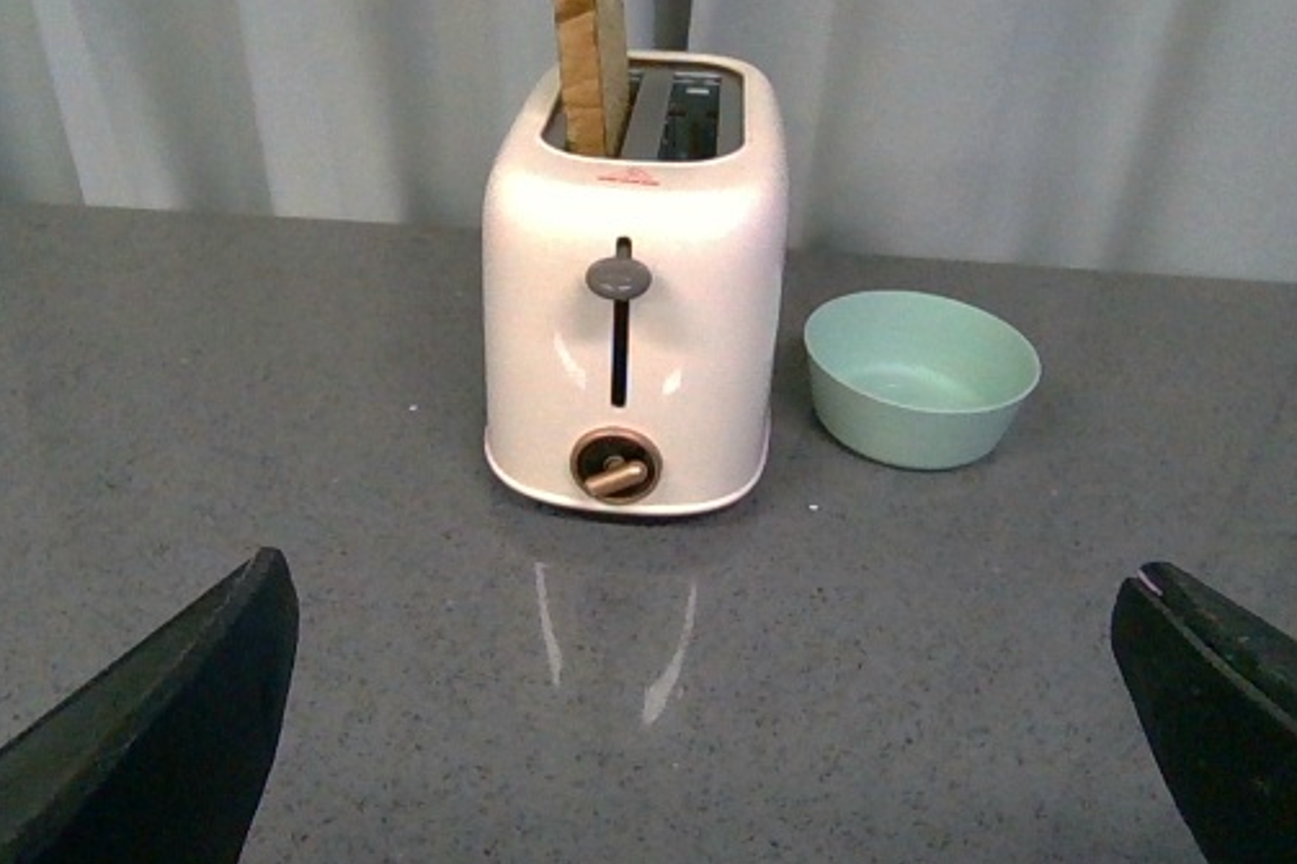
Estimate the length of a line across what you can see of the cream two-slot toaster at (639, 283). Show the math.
Physical span ≈ 12.0 cm
Edges: (486, 283), (780, 283)
Apparent span = 780 − 486 = 294 px
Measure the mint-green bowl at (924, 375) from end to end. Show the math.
Physical span ≈ 11.4 cm
Edges: (813, 380), (1037, 380)
Apparent span = 1037 − 813 = 224 px
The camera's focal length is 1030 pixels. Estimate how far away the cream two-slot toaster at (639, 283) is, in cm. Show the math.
Depth = focal length × physical span / apparent span = 1030 × 12.0 / 294 = 42.0 cm
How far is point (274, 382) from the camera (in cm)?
57.8
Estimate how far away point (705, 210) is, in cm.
39.5
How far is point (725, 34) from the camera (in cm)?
65.3
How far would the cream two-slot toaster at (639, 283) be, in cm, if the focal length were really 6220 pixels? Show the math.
Depth = focal length × physical span / apparent span = 6220 × 12.0 / 294 = 253.9 cm
